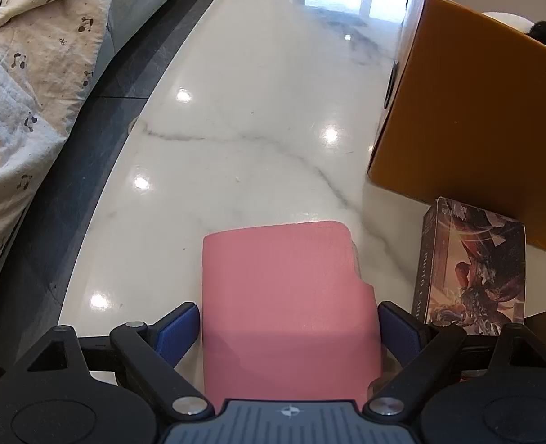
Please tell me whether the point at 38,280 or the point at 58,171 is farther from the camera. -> The point at 58,171
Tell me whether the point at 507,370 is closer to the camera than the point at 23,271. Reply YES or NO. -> YES
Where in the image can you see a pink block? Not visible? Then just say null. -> 290,309
